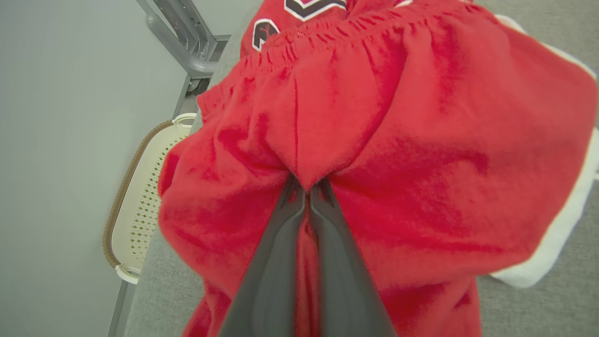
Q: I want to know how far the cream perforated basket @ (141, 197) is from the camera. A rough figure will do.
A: 460 millimeters.
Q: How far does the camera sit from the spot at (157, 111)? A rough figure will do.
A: 533 millimeters.
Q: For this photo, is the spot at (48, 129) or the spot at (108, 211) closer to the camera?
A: The spot at (48, 129).
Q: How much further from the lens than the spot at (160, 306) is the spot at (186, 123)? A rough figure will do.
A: 354 millimeters.
